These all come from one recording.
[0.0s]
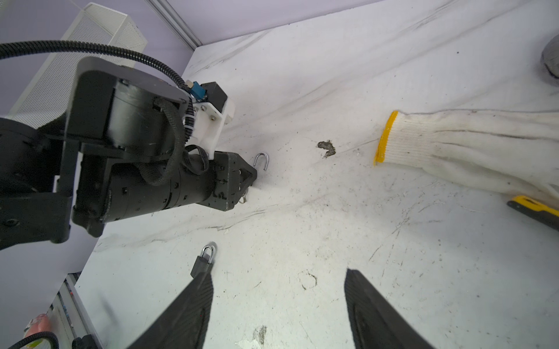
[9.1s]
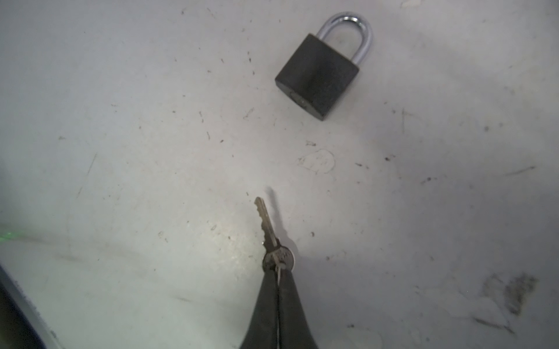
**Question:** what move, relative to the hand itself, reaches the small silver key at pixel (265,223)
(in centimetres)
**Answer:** Getting the fingertips onto the small silver key at pixel (265,223) requires moving 0.4 cm to the left, 1.7 cm up and 1.9 cm forward.

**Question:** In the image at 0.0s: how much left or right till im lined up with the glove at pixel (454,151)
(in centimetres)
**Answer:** The sideways correction needed to align the end effector with the glove at pixel (454,151) is 18.8 cm to the right.

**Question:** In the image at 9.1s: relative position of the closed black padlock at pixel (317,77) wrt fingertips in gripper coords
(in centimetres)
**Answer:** In gripper coordinates, the offset from the fingertips to the closed black padlock at pixel (317,77) is 2.1 cm to the right, 8.2 cm up and 4.2 cm forward.

